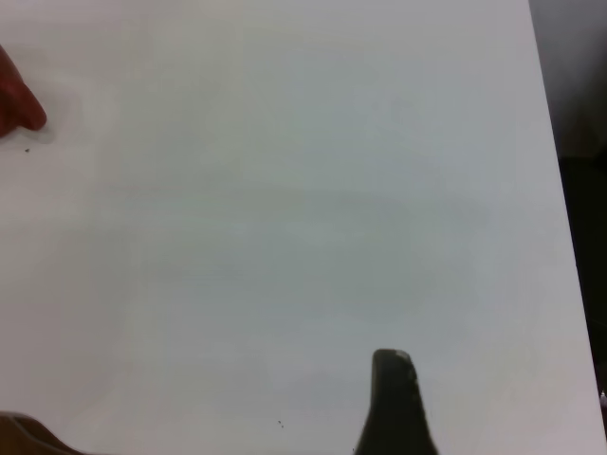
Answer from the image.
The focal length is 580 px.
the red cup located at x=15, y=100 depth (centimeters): 52.3
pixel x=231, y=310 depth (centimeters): 48.7
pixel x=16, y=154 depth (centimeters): 55.7
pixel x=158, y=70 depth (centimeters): 61.1
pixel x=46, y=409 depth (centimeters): 44.7
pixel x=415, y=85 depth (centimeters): 61.0
